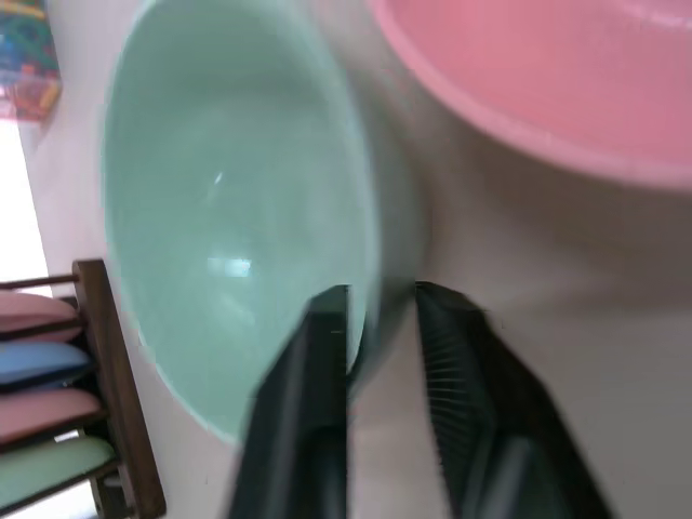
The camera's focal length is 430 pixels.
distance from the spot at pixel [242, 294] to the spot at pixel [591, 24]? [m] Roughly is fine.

0.14 m

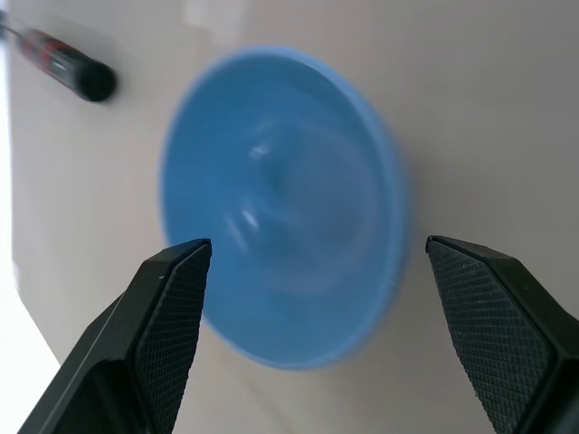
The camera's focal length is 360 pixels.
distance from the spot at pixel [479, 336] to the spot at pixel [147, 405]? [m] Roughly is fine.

0.07 m

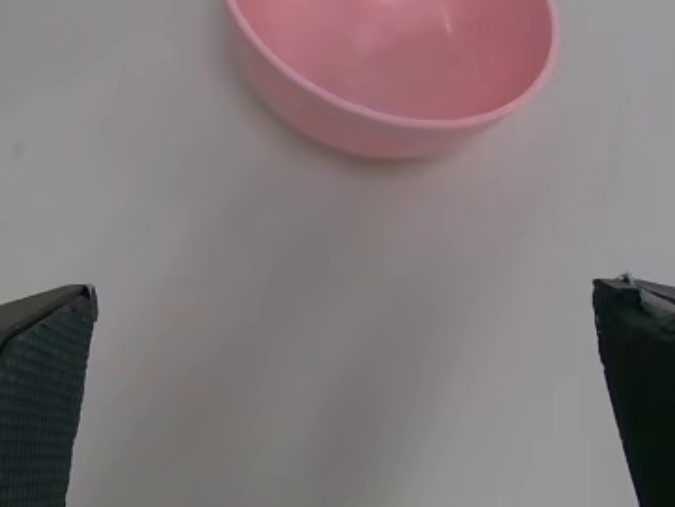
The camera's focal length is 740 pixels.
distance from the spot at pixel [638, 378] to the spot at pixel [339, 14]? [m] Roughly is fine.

0.27 m

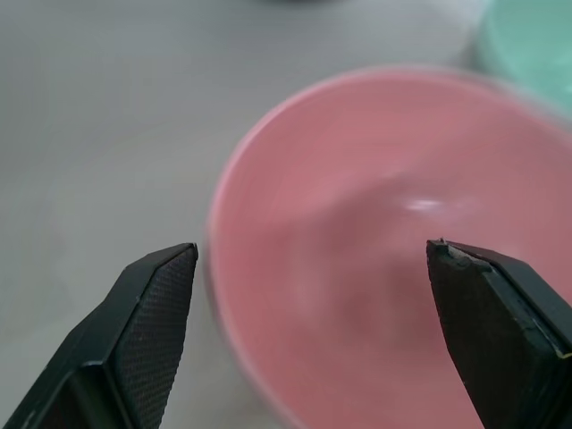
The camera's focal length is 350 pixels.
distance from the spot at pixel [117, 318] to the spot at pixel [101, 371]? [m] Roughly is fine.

0.01 m

